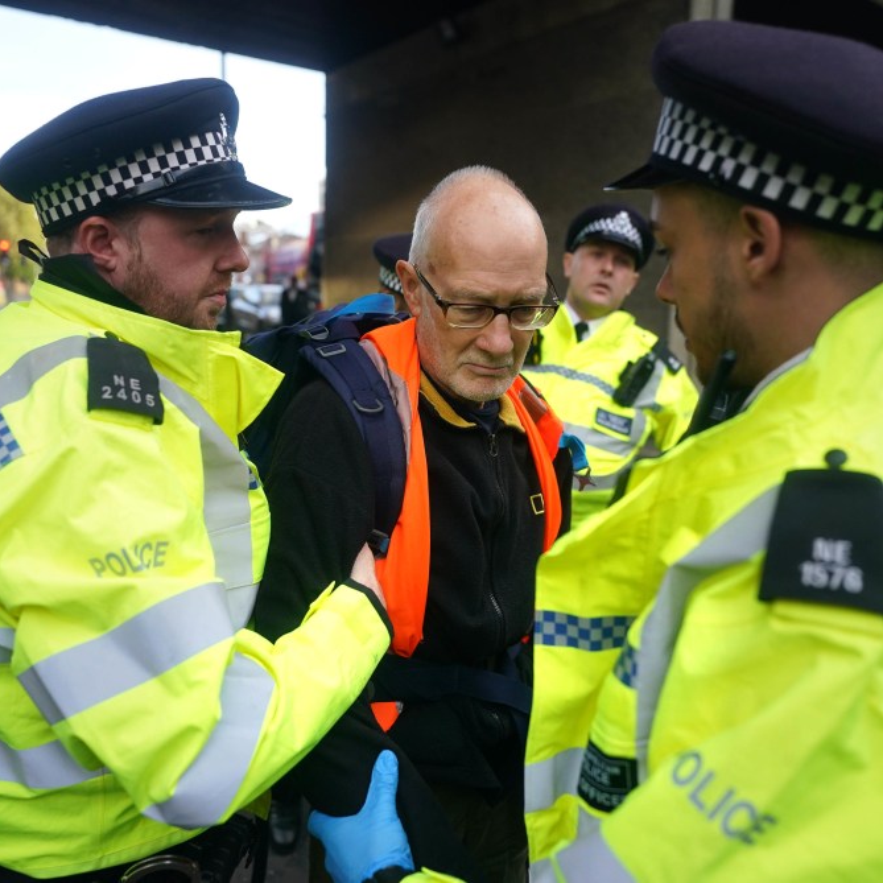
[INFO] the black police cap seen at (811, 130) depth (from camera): 64.6 centimetres
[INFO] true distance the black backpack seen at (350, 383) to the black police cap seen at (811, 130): 59.1 centimetres
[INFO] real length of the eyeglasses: 15.6 centimetres
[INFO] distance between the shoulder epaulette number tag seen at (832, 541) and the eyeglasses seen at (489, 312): 63.6 centimetres
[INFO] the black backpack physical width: 29.3 centimetres
